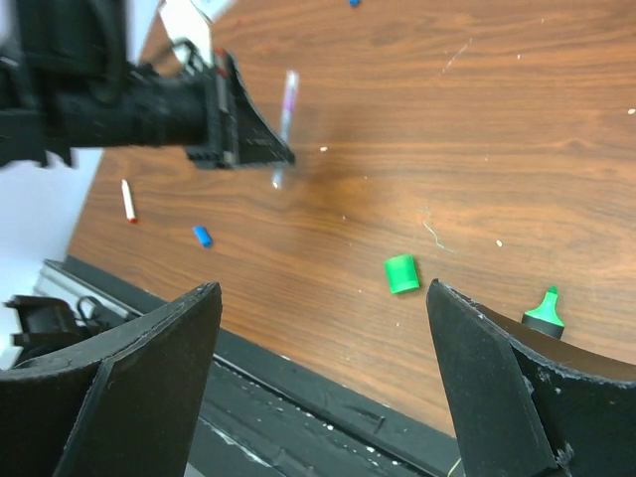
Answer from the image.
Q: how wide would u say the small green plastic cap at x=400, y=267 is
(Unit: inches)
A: approx. 1.0in
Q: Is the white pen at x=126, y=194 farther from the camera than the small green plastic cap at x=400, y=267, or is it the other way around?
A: the white pen
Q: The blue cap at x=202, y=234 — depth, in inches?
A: approx. 19.4in
